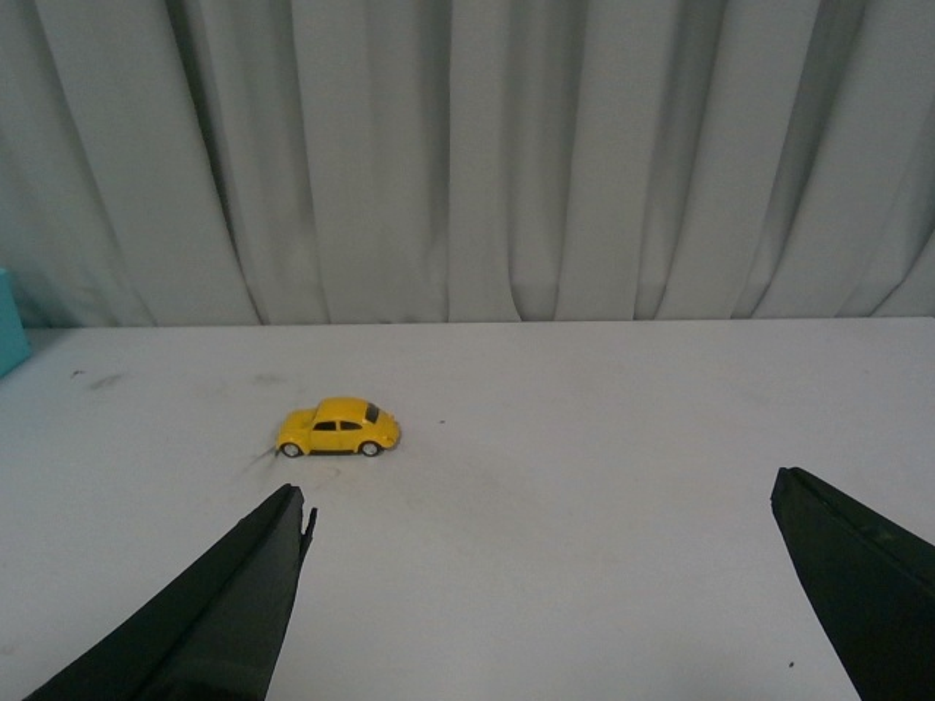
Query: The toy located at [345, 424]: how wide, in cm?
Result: The toy located at [345, 424]: about 4.8 cm.
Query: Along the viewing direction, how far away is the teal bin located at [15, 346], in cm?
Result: It's roughly 61.8 cm from the lens.
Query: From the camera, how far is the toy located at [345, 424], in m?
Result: The camera is 0.488 m from the toy located at [345, 424].
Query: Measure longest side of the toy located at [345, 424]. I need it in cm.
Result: 10.0 cm or so.
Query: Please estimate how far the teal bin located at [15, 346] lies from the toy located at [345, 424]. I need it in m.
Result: Looks like 0.410 m.
